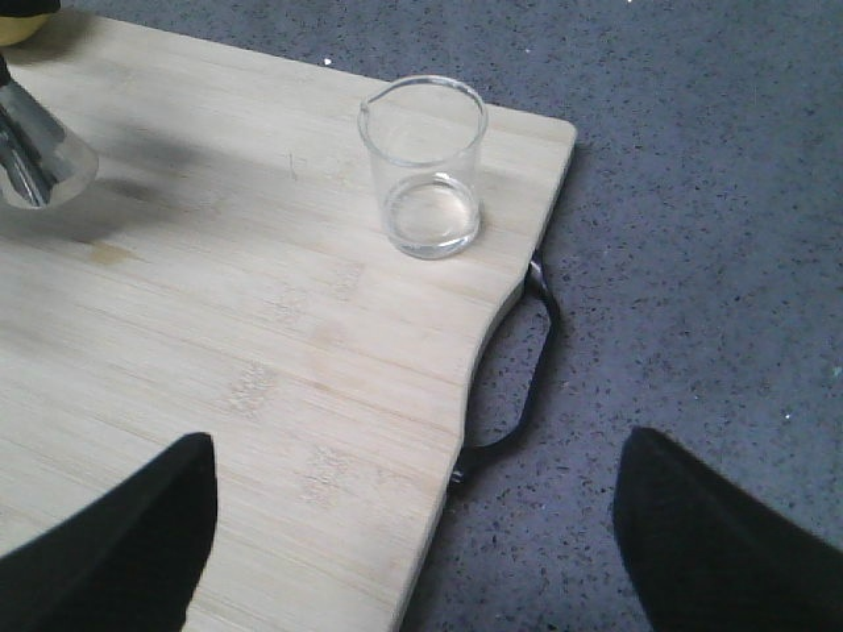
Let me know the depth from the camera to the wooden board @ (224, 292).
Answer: 0.275 meters
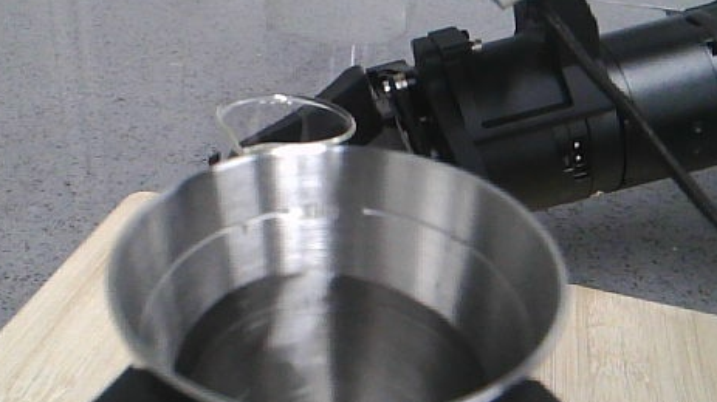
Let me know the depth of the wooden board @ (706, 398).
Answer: 0.262 meters
